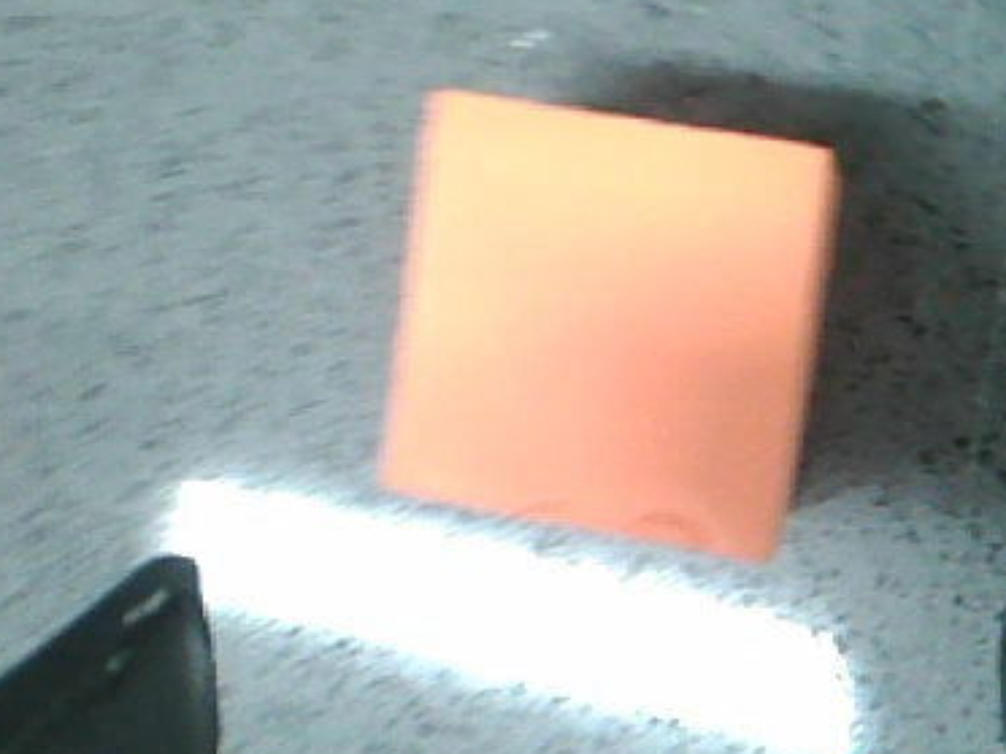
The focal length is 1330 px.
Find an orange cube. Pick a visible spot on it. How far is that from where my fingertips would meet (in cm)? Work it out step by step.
Where the fingertips would meet: pixel (639, 647), depth ≈ 11.7 cm
Orange cube: pixel (617, 274), depth ≈ 18.8 cm
Forward = object depth - fingertip depth = 18.8 - 11.7 = 7.1 cm
Right of the fingertips ≈ -0.1 cm
Down from the fingertips ≈ -3.3 cm
Straight-line distance = √(forward² + right² + down²) = √(7.1² + (-0.1)² + (-3.3)²) = 7.8 cm
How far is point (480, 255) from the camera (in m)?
0.192
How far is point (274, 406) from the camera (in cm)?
26.1
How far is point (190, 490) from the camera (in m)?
0.264
